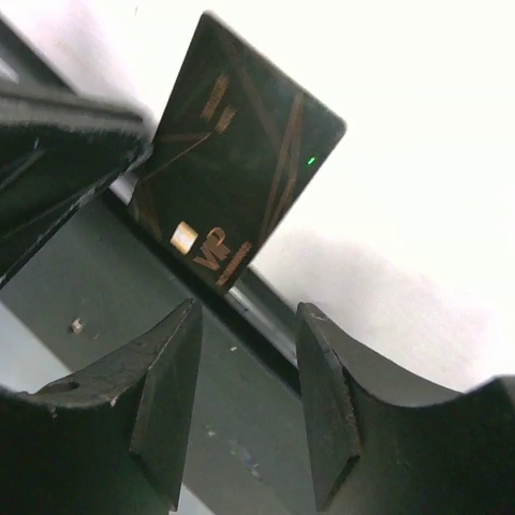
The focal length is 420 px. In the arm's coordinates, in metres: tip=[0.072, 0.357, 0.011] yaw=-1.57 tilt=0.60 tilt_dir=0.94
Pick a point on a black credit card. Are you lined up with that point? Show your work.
Black credit card: at (243, 140)
Going straight down, the gripper lands at: (263, 292)
Gap right in the picture ≈ -0.008 m
Gap up in the picture ≈ 0.056 m
Picture right, in the arm's axes = (cos(yaw), sin(yaw)) = (cos(-1.57), sin(-1.57)) = (0.001, -1.000)
Picture up, in the arm's axes = (-sin(yaw), cos(yaw)) = (1.000, 0.001)
Move = gap right · picture right + gap up · picture up = -0.008 · (0.001, -1.000) + 0.056 · (1.000, 0.001) = (0.056, 0.008) m
Target = tip + move = (0.072, 0.357) + (0.056, 0.008) = (0.128, 0.365) m
Distance to move = √(0.056² + 0.008²) = 0.057 m
Lined up (within 0.02 m)? 0.057 ≥ 0.02, so no
